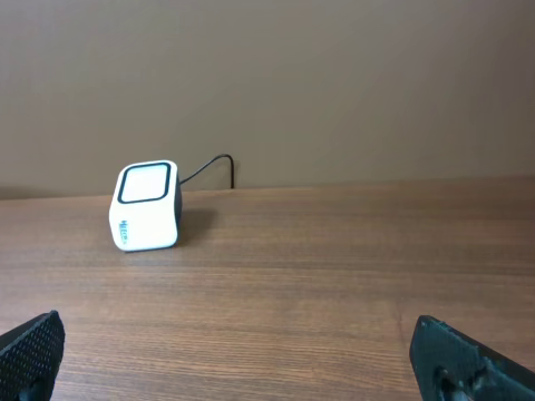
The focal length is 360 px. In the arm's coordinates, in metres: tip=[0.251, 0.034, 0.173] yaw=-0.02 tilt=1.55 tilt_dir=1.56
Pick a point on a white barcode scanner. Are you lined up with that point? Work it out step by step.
White barcode scanner: pixel (145, 209)
Spot straight below the gripper: below the image
Error right in the image ≈ -0.141 m
Error up in the image ≈ 0.355 m
Image right, in the arm's axes = (cos(yaw), sin(yaw)) = (cos(-0.02), sin(-0.02)) = (1.000, -0.020)
Image up, in the arm's axes = (-sin(yaw), cos(yaw)) = (0.020, 1.000)
Move = error right × image right + error up × image up = -0.141 × (1.000, -0.020) + 0.355 × (0.020, 1.000) = (-0.134, 0.358) m
Goal = tip + move = (0.251, 0.034) + (-0.134, 0.358) = (0.117, 0.392) m
Distance to move = √((-0.134)² + 0.358²) = 0.382 m
Lined up (within 0.02 m)? 0.382 ≥ 0.02, so no
